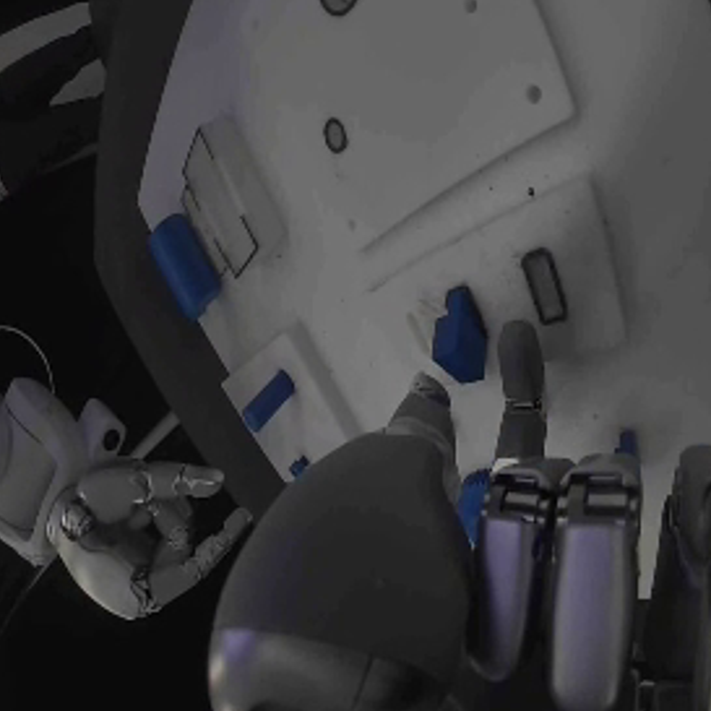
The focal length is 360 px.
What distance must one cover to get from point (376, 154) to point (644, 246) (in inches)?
4.07

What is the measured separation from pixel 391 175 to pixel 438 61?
4.1 centimetres

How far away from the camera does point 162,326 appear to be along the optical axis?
457mm

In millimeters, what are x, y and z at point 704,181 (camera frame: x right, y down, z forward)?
(101, -50, 69)

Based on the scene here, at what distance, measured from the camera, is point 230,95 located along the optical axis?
0.18 metres

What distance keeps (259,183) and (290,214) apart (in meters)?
0.02

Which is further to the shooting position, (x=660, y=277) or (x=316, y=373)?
(x=316, y=373)

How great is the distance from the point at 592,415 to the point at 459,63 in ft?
0.41

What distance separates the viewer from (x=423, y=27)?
0.337 ft

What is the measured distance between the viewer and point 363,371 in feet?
0.71

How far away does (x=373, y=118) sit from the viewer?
0.13 meters

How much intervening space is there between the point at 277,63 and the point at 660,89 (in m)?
0.15

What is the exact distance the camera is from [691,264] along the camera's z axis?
8.0cm

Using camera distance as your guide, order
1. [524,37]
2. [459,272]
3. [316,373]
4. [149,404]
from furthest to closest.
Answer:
[149,404] > [316,373] > [459,272] > [524,37]

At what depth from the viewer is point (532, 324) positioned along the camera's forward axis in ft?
0.41

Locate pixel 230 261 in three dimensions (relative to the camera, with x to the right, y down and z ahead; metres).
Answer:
(-0.078, -0.047, 0.218)

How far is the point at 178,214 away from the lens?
25.6 cm

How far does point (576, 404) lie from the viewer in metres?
0.13

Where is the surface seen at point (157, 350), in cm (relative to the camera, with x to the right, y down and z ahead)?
(-30.4, -1.5, 51.7)

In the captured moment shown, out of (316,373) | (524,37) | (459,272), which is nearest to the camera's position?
(524,37)

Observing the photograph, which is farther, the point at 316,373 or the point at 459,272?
the point at 316,373

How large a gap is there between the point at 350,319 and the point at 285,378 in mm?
68

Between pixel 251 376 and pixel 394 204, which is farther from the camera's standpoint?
pixel 251 376
